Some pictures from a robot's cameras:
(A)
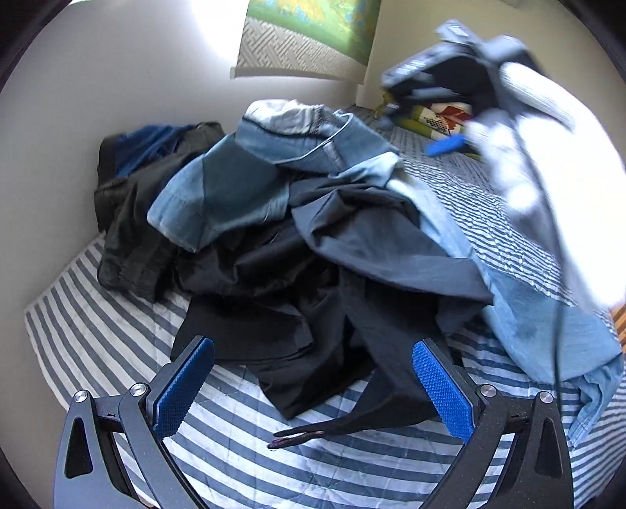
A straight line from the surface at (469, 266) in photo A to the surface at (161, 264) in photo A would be 0.297m long.
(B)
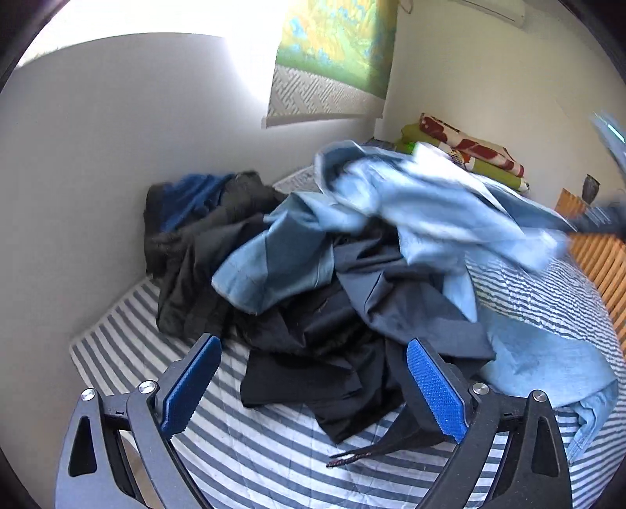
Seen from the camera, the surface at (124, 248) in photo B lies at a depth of 0.312m.
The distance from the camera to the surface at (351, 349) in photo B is 0.244m.
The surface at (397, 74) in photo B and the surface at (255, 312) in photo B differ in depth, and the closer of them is the surface at (255, 312) in photo B.
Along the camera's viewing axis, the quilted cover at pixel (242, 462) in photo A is 0.137m out.
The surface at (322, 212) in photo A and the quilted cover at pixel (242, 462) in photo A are 0.204m apart.
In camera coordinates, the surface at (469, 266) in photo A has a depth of 0.156m.
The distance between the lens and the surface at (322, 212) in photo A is 0.166m.
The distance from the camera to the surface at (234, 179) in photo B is 0.440m.
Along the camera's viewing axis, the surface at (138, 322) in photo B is 0.291m out.
